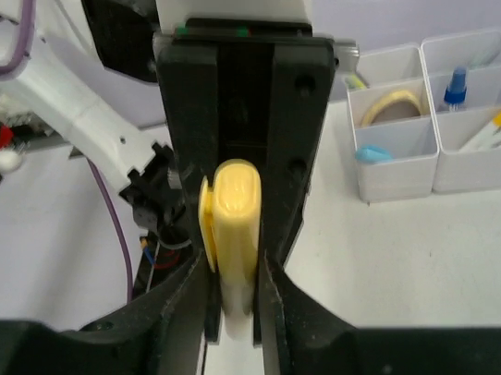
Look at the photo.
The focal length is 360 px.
| 3D distance between the small bottle at <455, 96> and the yellow marker at <228, 205> (millimeters) | 431 |
| measured depth of the yellow marker at <228, 205> (millimeters) | 104 |
| true width of the yellow marker at <228, 205> (millimeters) | 18 |
| measured depth of the small bottle at <455, 96> (millimeters) | 425 |
